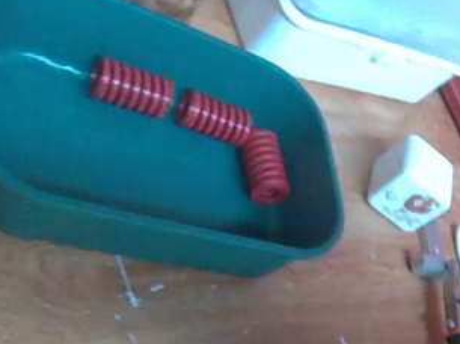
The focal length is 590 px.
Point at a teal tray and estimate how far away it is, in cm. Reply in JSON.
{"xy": [67, 168], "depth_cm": 36.6}
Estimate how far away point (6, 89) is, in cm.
36.5
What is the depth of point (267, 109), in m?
0.461
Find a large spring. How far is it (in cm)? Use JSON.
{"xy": [124, 85], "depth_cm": 39.3}
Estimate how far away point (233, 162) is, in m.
0.456
